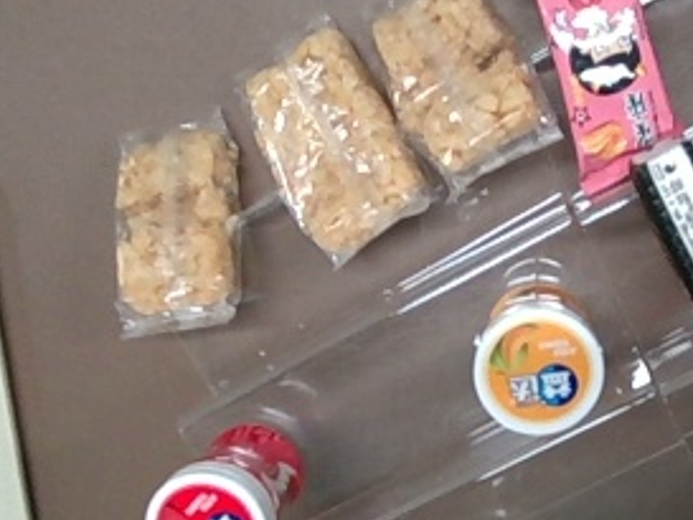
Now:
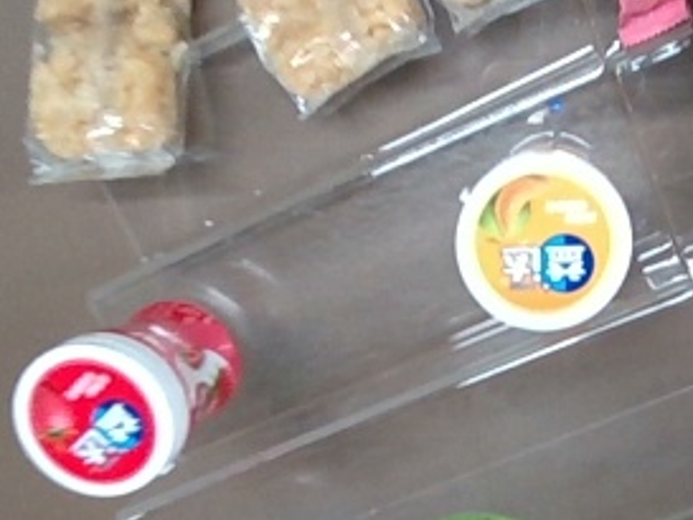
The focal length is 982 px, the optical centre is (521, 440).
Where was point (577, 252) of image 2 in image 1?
[564, 376]
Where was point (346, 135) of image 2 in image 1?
[367, 273]
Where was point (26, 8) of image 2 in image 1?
[106, 197]
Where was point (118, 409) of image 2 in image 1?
[225, 519]
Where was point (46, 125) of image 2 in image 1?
[132, 291]
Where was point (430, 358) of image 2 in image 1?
[454, 454]
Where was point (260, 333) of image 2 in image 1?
[314, 441]
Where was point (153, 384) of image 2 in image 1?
[250, 497]
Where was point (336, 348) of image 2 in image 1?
[371, 443]
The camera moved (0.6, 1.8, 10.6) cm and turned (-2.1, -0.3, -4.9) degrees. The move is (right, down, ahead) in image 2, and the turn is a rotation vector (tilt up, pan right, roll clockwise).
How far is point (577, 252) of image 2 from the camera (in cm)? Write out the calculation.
Match in image 1: (564, 376)
Lens distortion: small
Without the rotation = (564, 376) rotated by (2.1, 0.3, 4.9) degrees = (576, 344)
Parallax in y = 344 - 252 = 92 px
Pixels from centre = 344 - 440 = -96 px
Depth = (focal length * move down - pixels from centre * move ahead) / parallax = (982 * 1.8 - (-96) * 10.6) / 92 = (1767.6 - (-1017.6)) / 92 = 2785.2 / 92 = 30.3 cm
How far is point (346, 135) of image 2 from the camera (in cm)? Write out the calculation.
Match in image 1: (367, 273)
Lens distortion: small
Without the rotation = (367, 273) rotated by (2.1, 0.3, 4.9) degrees = (388, 223)
Parallax in y = 223 - 135 = 88 px
Pixels from centre = 223 - 440 = -217 px
Depth = (focal length * move down - pixels from centre * move ahead) / parallax = (982 * 1.8 - (-217) * 10.6) / 88 = (1767.6 - (-2300.2)) / 88 = 4067.8 / 88 = 46.2 cm
